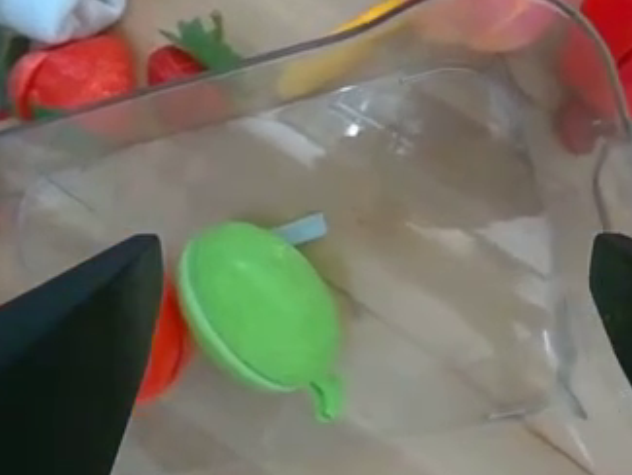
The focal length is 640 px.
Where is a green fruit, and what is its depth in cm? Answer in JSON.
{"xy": [257, 314], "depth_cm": 23.0}
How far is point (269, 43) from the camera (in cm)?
26.5
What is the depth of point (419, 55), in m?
0.254
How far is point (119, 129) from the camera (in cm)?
27.1
